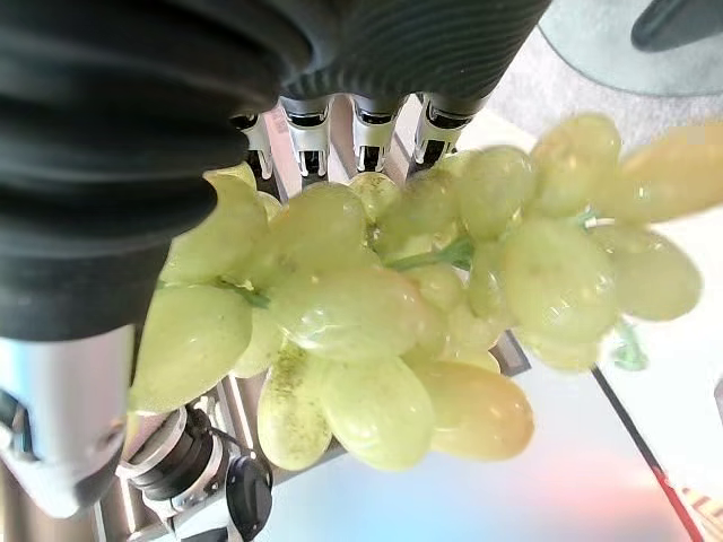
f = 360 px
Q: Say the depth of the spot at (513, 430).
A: 0.093 m or so.
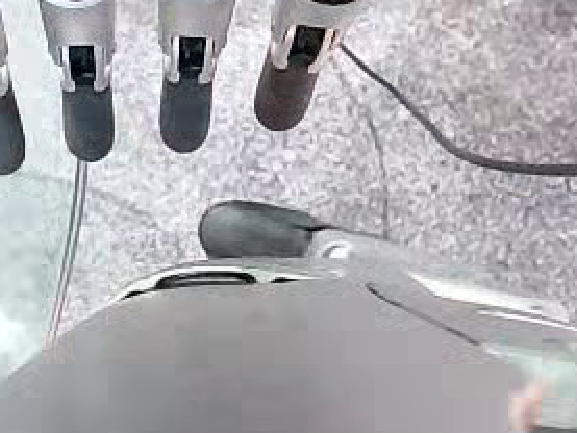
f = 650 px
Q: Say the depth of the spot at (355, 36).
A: 0.670 m or so.
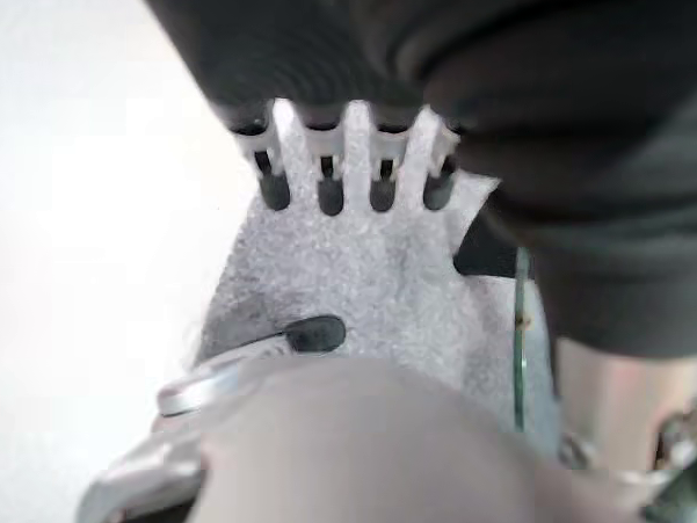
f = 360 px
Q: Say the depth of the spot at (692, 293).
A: 0.059 m or so.
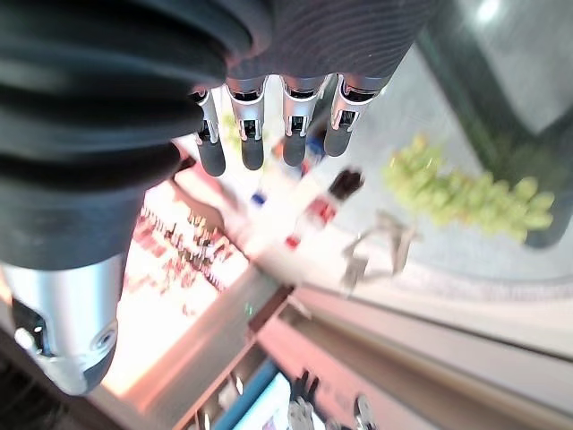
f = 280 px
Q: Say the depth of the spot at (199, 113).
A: 0.060 m or so.
